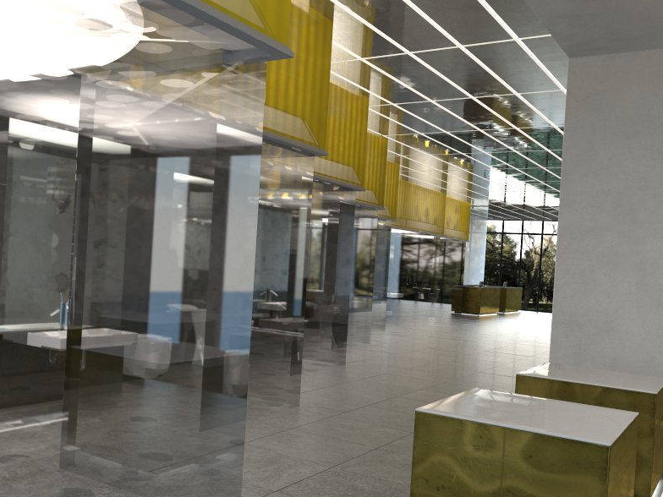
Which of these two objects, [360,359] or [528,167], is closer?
[360,359]

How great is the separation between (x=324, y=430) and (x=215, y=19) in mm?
6167

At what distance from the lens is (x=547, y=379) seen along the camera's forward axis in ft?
26.8

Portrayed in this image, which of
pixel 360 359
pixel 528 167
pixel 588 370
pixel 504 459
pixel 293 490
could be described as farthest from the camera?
pixel 528 167

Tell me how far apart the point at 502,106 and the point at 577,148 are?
19.9 feet

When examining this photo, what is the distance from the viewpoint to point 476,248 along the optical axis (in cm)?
4973

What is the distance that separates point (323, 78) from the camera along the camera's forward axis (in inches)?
437

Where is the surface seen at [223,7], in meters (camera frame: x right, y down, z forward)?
(-0.76, -1.72, 5.12)

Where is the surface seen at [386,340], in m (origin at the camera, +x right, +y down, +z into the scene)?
(1.58, 2.81, 22.74)

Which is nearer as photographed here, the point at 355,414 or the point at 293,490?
the point at 293,490

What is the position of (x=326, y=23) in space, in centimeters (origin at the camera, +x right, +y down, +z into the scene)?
(-10, -338, 1111)

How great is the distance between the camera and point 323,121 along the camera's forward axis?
11.2 meters

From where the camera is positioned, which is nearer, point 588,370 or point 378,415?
point 588,370

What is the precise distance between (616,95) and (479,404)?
6511mm

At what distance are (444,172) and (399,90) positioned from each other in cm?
1314

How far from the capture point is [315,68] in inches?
428

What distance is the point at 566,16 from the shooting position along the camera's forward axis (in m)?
9.49

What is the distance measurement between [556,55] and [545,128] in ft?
21.2

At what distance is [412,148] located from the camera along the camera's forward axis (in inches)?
907

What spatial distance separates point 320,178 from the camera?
14.5m

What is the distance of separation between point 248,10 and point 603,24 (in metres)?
5.96

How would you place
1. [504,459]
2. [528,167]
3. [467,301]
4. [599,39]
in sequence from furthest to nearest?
[467,301] > [528,167] > [599,39] > [504,459]

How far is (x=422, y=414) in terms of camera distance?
5.61 m
